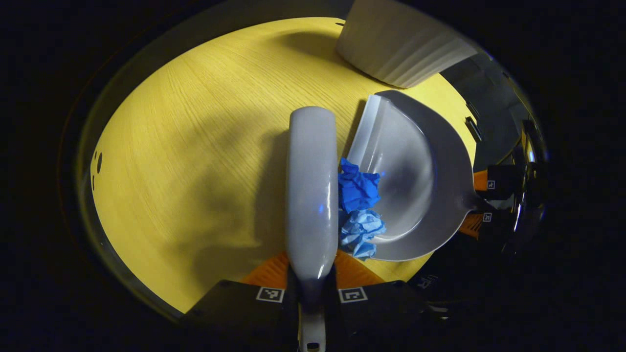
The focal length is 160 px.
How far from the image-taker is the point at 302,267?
0.286 feet

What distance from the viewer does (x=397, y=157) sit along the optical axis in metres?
0.158

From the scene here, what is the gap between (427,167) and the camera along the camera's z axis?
166 millimetres

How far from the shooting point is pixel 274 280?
76 mm

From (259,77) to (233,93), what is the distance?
0.123ft

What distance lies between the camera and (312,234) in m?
0.092

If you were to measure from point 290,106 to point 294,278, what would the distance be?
168 mm

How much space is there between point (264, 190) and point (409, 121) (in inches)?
7.73

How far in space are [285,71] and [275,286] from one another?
229 mm

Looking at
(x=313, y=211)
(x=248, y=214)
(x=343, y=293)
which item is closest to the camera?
(x=343, y=293)

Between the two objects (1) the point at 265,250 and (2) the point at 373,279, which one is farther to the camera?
(1) the point at 265,250

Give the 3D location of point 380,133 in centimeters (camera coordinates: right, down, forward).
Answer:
(7.4, -5.7, 15.5)

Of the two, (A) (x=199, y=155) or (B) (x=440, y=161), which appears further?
(B) (x=440, y=161)

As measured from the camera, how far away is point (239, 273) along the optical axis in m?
0.120

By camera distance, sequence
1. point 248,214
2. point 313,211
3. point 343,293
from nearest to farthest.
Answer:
point 343,293 < point 313,211 < point 248,214

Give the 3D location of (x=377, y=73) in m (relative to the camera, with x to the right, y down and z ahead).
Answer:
(0.088, -0.162, 0.151)

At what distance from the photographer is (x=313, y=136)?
4.14 inches

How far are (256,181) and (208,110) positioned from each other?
104mm

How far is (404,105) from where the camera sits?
0.152 meters

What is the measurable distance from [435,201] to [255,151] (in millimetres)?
226

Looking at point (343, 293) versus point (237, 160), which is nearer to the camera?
point (343, 293)

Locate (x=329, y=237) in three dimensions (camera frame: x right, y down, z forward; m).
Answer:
(0.011, 0.042, 0.093)

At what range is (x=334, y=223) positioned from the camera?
0.319 feet
